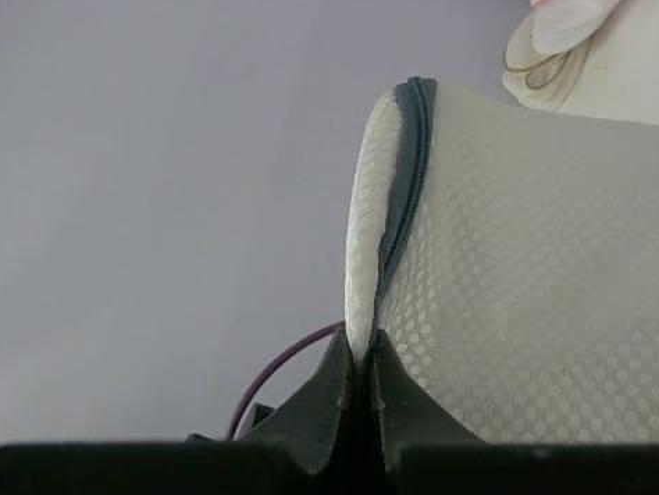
Q: Determine the distance from the spot at [483, 245] to the zipper at [408, 173]. (Unit: mm) Answer in JSON.
A: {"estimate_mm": 33}
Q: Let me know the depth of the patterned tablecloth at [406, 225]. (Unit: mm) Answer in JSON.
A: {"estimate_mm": null}
Q: What distance is the spot at [0, 88] from the camera at? (Unit: mm) Answer in JSON.
A: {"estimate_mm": 877}
Q: Please tell me the depth of the spot at [66, 408] as seen from the camera. (Unit: mm) Answer in JSON.
A: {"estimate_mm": 830}
